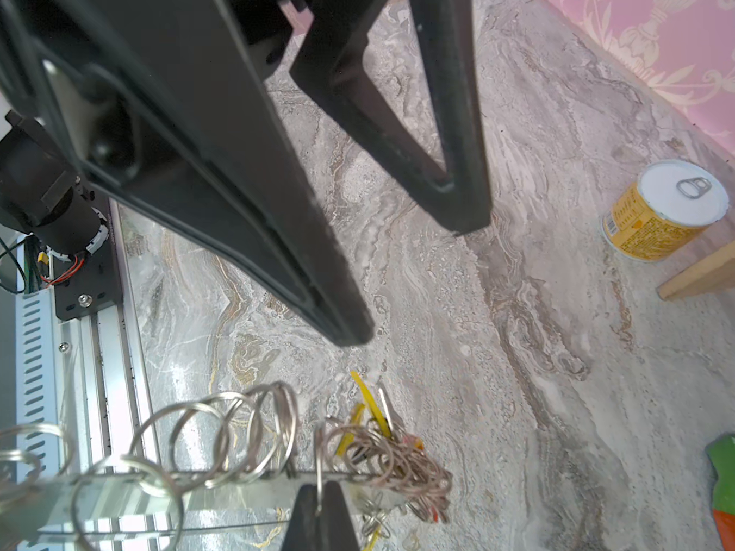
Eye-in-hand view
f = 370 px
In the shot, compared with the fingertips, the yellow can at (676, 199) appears higher.
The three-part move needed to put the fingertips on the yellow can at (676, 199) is 344 mm to the right, 6 mm up and 283 mm forward.
